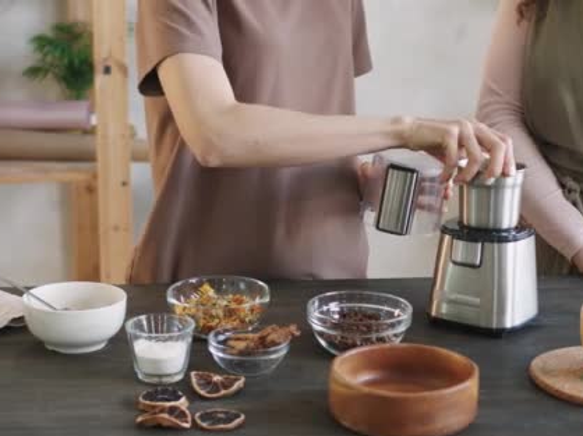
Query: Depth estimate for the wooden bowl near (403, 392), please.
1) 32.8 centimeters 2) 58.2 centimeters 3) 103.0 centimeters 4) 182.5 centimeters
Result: 4
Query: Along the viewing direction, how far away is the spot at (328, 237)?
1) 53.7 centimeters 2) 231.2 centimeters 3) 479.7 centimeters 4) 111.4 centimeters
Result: 2
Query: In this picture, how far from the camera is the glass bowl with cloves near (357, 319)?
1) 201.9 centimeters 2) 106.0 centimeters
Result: 1
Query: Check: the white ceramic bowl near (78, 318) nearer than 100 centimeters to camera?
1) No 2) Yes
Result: 1
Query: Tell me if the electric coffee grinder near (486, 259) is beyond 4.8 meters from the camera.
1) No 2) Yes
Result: 1
